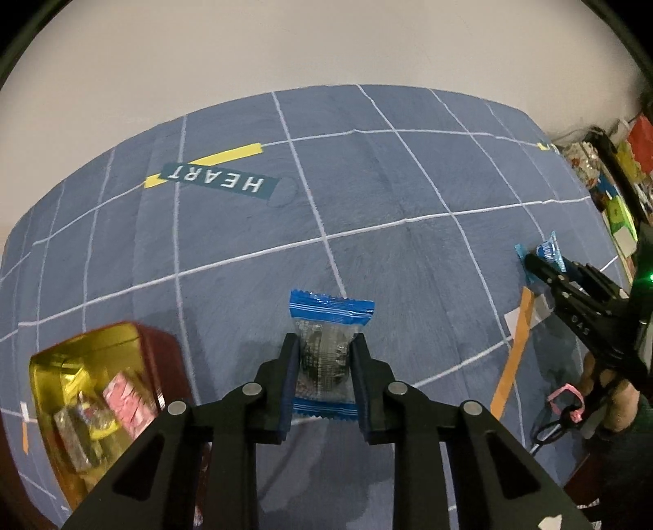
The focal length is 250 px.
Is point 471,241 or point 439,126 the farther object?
point 439,126

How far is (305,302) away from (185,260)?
0.417ft

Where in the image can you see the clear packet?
[326,358]

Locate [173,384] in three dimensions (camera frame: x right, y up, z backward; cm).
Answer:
(-9.8, -6.9, -13.0)

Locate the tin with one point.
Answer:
(93, 400)

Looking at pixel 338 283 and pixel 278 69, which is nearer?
pixel 338 283

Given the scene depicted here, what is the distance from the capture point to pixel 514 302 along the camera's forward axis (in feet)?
0.61

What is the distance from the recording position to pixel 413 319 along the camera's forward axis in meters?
0.18

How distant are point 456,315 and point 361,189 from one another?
0.14 metres

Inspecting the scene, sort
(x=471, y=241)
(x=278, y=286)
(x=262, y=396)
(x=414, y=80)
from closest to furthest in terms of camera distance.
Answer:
(x=262, y=396)
(x=278, y=286)
(x=471, y=241)
(x=414, y=80)

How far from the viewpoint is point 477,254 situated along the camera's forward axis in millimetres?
200

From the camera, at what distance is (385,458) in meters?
0.14

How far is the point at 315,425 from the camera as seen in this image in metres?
0.15

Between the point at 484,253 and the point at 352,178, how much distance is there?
14.3 centimetres

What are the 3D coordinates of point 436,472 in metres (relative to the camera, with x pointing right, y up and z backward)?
(0.025, -0.045, -0.040)

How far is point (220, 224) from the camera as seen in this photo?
19.8cm

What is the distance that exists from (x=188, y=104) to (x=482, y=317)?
16.62 inches

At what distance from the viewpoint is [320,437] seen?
5.72 inches

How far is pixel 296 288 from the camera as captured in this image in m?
0.18
